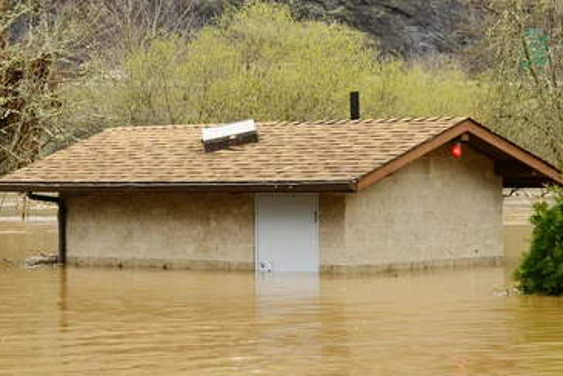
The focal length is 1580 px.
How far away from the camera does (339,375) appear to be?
1552 cm

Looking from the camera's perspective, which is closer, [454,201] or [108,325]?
[108,325]

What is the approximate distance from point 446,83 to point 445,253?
157 ft

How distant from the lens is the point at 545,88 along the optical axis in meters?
60.5

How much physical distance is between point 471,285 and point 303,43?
134 feet

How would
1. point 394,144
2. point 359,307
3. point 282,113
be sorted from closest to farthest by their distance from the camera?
1. point 359,307
2. point 394,144
3. point 282,113

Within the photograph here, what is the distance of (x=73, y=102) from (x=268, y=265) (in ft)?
80.4

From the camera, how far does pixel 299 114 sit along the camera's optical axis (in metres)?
62.7

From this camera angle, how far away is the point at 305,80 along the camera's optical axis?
62917 millimetres

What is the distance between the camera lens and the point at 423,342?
18394mm

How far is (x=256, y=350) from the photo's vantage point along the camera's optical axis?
17674 millimetres

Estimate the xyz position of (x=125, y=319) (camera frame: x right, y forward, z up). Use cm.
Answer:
(-212, 2141, -178)

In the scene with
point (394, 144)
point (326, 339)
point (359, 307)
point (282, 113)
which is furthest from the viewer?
point (282, 113)

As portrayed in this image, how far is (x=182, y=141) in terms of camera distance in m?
32.7

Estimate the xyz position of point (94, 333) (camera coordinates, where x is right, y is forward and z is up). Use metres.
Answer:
(-2.34, 19.72, -1.82)

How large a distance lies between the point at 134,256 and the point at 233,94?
104 ft

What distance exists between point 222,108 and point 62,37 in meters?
10.8

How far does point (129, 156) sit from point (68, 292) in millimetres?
6816

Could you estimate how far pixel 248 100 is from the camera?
2462 inches

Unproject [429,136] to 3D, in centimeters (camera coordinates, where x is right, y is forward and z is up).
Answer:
(271, 2894, 94)

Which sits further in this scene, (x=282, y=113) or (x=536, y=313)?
(x=282, y=113)

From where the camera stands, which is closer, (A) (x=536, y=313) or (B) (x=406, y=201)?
(A) (x=536, y=313)

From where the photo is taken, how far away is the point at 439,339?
18.7 metres
